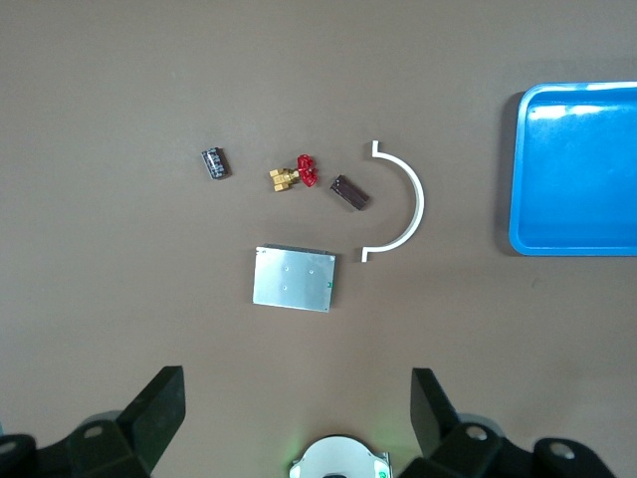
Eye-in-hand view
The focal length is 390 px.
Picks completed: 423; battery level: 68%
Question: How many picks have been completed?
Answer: 423 picks have been completed.

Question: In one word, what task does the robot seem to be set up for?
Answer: Sorting

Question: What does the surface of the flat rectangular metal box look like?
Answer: It is smooth, silvery and plain, with a few small marks on it.

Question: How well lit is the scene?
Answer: Evenly and fairly well lit

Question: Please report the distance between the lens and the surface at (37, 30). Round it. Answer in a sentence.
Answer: That's 25 inches.

